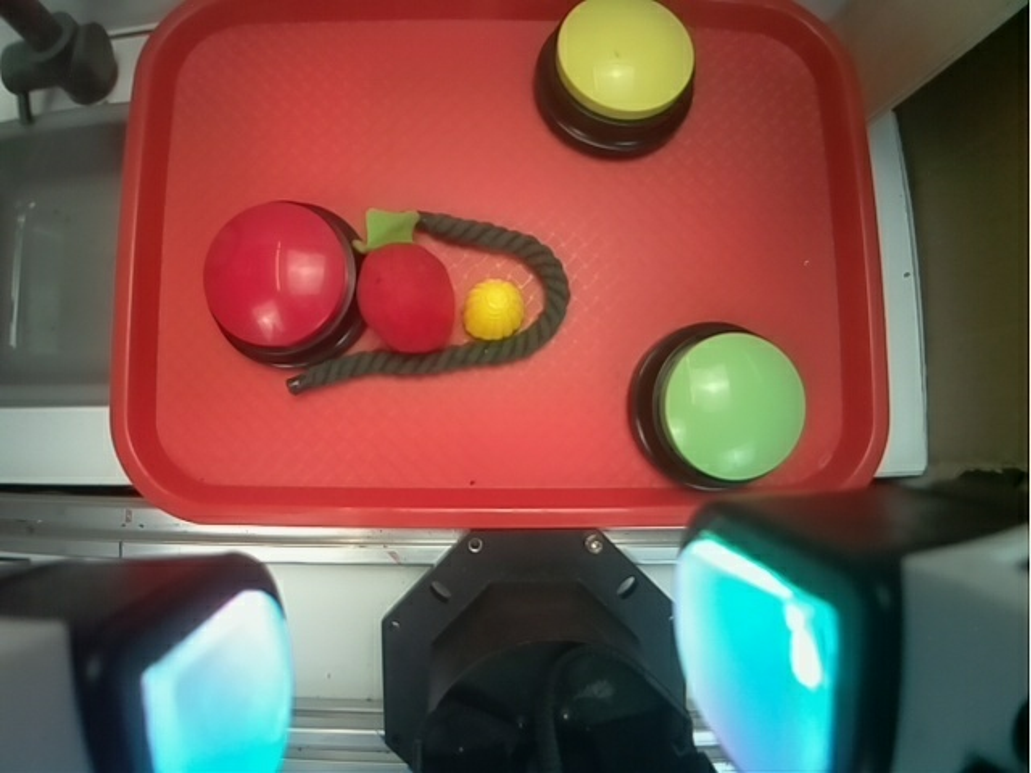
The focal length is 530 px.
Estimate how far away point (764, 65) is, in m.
0.297
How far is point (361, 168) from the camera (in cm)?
28.9
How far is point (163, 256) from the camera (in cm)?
28.4
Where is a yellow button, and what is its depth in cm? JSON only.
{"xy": [624, 57], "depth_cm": 25.6}
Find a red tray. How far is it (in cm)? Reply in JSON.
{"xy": [484, 459], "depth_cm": 28.1}
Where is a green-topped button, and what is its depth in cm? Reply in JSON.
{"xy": [733, 406], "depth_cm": 24.8}
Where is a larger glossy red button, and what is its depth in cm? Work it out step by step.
Position in the image: (277, 277)
Edges: (276, 201), (285, 364)
Apparent size = sqrt((285 - 276)^2 + (364 - 201)^2) = 163 px
Real size: about 7.9 cm
Distance = focal length * real size / apparent size = 530 * 7.9 / 163 = 25.7 cm
